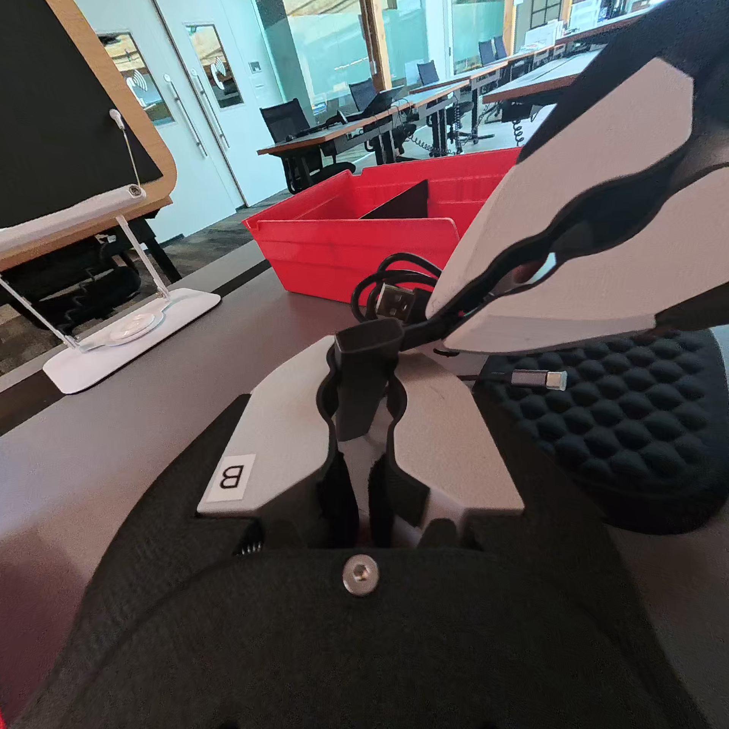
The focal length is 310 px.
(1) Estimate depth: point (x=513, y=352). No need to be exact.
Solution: approximately 10 cm
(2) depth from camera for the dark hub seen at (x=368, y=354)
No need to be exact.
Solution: approximately 10 cm
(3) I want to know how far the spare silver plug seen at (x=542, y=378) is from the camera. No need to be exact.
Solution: approximately 20 cm
